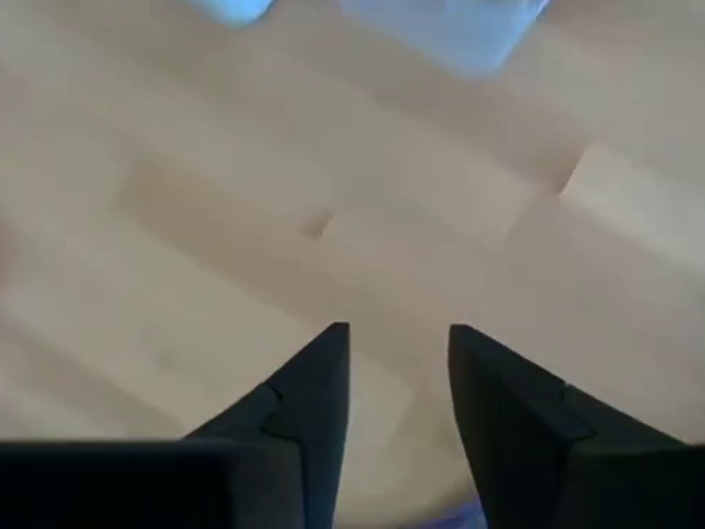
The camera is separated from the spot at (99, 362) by 31 cm.
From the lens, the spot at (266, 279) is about 30 cm away.
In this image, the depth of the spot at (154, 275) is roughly 31 cm.
